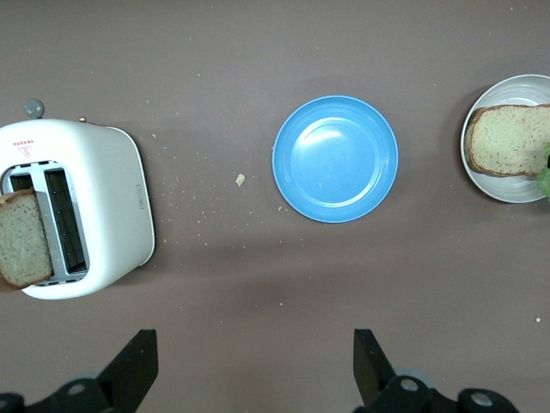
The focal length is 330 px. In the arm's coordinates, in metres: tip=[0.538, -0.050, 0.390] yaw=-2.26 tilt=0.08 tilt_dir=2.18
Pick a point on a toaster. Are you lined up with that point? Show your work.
Toaster: pixel (82, 168)
Where the gripper would land: (276, 209)
Offset right in the picture: about -0.225 m
Offset up in the picture: about 0.078 m
Picture right, in the arm's axes = (cos(yaw), sin(yaw)) = (cos(-2.26), sin(-2.26)) = (-0.636, -0.772)
Picture up, in the arm's axes = (-sin(yaw), cos(yaw)) = (0.772, -0.636)
Move = offset right * picture right + offset up * picture up = -0.225 * (-0.636, -0.772) + 0.078 * (0.772, -0.636) = (0.203, 0.124) m
Goal = tip + move = (0.538, -0.050) + (0.203, 0.124) = (0.741, 0.074) m
Length of the move = sqrt(0.203^2 + 0.124^2) = 0.238 m
Lined up (within 0.02 m)? 0.238 >= 0.02, so no
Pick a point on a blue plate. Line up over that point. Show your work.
Blue plate: pixel (335, 150)
Where the gripper would land: (276, 209)
Offset right in the picture: about 0.098 m
Offset up in the picture: about 0.095 m
Picture right, in the arm's axes = (cos(yaw), sin(yaw)) = (cos(-2.26), sin(-2.26)) = (-0.636, -0.772)
Picture up, in the arm's axes = (-sin(yaw), cos(yaw)) = (0.772, -0.636)
Move = offset right * picture right + offset up * picture up = 0.098 * (-0.636, -0.772) + 0.095 * (0.772, -0.636) = (0.011, -0.136) m
Goal = tip + move = (0.538, -0.050) + (0.011, -0.136) = (0.549, -0.186) m
Length of the move = sqrt(0.011^2 + (-0.136)^2) = 0.136 m
Lined up already (within 0.02 m)? 0.136 >= 0.02, so no
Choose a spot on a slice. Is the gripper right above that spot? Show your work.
Slice: pixel (26, 261)
Where the gripper would land: (276, 209)
Offset right in the picture: about -0.282 m
Offset up in the picture: about -0.025 m
Picture right, in the arm's axes = (cos(yaw), sin(yaw)) = (cos(-2.26), sin(-2.26)) = (-0.636, -0.772)
Picture up, in the arm's axes = (-sin(yaw), cos(yaw)) = (0.772, -0.636)
Move = offset right * picture right + offset up * picture up = -0.282 * (-0.636, -0.772) + (-0.025) * (0.772, -0.636) = (0.160, 0.234) m
Goal = tip + move = (0.538, -0.050) + (0.160, 0.234) = (0.698, 0.184) m
Length of the move = sqrt(0.160^2 + 0.234^2) = 0.283 m
Lined up (within 0.02 m)? 0.283 >= 0.02, so no
